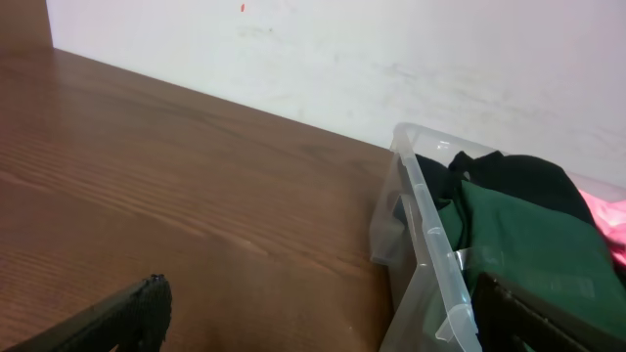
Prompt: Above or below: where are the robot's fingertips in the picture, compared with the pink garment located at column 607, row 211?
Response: below

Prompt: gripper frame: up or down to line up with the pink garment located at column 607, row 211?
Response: down

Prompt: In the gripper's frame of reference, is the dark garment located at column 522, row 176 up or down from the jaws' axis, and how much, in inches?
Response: 2.5 inches down

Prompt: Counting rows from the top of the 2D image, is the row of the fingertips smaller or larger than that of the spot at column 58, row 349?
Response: smaller

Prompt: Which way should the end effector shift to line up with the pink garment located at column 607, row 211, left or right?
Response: right

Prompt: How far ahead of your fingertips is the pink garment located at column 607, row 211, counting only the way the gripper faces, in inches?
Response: ~9.0 inches

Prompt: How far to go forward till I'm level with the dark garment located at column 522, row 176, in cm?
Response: ~20.7 centimetres

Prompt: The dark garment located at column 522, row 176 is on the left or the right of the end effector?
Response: right

